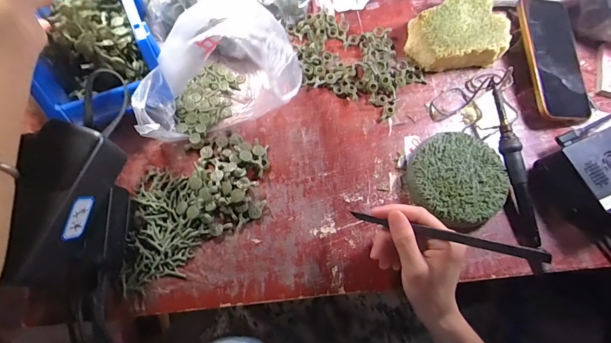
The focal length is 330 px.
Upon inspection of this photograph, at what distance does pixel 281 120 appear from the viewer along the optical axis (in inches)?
15.49

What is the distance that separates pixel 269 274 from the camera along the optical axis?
0.339 meters

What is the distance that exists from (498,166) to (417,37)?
0.597 ft

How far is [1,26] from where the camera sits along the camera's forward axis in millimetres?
216

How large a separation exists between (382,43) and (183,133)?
0.903ft

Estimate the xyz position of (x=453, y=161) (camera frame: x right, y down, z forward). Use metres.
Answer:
(0.162, -0.011, 0.358)

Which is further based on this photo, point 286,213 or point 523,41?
point 523,41

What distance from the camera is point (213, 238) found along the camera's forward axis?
0.348 meters

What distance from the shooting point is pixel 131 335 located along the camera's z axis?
0.335 meters

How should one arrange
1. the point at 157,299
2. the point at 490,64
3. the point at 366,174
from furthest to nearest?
the point at 490,64
the point at 366,174
the point at 157,299

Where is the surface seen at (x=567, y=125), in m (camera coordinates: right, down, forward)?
(0.319, -0.057, 0.398)

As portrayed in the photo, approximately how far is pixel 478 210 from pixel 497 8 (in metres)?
0.306

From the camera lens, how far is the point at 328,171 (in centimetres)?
37.6

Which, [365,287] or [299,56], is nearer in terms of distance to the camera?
[365,287]

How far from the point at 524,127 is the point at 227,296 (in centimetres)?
39.4

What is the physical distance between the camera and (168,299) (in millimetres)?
327

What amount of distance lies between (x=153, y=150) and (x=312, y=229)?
0.660 ft

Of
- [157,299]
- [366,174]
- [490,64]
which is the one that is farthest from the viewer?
[490,64]

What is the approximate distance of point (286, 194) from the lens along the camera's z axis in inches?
14.40

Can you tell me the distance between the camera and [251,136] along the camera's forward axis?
384mm

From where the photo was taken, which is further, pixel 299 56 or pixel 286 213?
pixel 299 56

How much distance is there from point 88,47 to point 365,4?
13.49 inches

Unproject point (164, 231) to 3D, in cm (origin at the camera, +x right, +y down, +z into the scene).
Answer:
(-14.7, 6.2, 34.0)
